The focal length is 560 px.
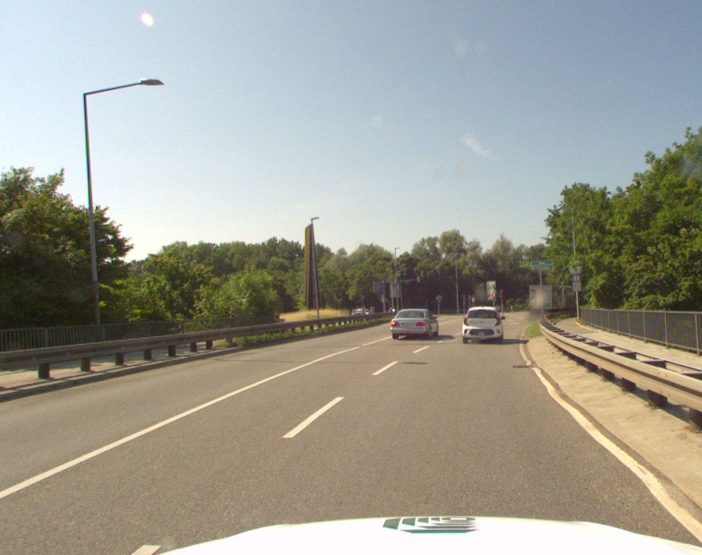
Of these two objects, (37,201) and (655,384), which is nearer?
(655,384)

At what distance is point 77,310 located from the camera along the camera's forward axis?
68.6ft

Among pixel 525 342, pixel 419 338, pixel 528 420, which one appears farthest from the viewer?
pixel 419 338

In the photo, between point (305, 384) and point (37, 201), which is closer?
point (305, 384)

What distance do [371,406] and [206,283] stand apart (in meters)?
27.1

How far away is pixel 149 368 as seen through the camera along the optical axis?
49.1 ft

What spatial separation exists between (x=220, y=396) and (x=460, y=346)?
12.7 m

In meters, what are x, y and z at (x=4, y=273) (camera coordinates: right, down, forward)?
(-10.19, -0.06, 18.42)

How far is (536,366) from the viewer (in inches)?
525

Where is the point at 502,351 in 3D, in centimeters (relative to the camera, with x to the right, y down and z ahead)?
(503, 239, 1784)

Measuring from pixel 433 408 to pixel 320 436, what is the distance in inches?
81.9

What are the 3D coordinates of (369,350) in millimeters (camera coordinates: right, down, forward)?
(771, 2502, 19405)

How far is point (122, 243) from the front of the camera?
74.1 ft

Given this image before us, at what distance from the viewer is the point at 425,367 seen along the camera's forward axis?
1370 centimetres

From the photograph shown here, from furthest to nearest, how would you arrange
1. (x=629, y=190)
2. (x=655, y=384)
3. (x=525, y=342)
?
(x=629, y=190)
(x=525, y=342)
(x=655, y=384)

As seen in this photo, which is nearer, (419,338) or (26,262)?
(26,262)

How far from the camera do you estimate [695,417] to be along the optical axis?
5.51 metres

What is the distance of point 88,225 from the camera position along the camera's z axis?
72.6 feet

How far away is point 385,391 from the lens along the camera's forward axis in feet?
32.6

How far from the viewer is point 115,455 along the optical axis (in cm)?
617

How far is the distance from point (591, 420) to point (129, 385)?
29.7ft

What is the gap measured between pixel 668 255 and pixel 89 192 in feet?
93.5

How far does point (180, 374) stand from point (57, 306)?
9.27m
